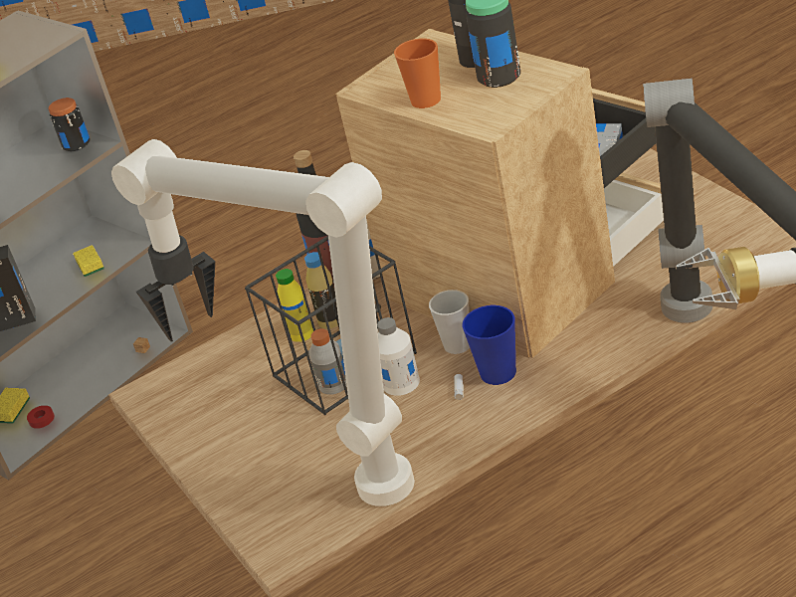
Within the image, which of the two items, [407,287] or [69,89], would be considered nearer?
[407,287]

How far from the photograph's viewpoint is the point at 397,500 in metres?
2.227

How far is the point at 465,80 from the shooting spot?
7.722 ft

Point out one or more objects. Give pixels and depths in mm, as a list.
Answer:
- cup (492, 342): 2335 mm
- bottle (293, 304): 2548 mm

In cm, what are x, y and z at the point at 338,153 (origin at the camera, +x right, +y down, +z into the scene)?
(-19.2, -47.0, 469.5)

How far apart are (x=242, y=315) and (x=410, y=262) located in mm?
1640

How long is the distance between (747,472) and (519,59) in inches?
52.18

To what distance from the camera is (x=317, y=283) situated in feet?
8.369

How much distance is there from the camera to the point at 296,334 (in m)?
2.589

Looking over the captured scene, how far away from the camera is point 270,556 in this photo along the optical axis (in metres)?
2.194

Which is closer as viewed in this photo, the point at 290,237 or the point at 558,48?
the point at 290,237

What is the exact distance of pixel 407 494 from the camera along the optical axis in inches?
87.98

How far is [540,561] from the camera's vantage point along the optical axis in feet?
10.407

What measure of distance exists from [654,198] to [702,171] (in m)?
1.675

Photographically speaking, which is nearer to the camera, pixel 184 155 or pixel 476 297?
pixel 476 297

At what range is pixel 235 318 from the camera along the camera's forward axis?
13.419 feet

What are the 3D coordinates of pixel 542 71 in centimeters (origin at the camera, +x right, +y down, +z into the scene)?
(23.3, -36.6, 232.9)

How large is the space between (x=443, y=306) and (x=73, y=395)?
1751 millimetres
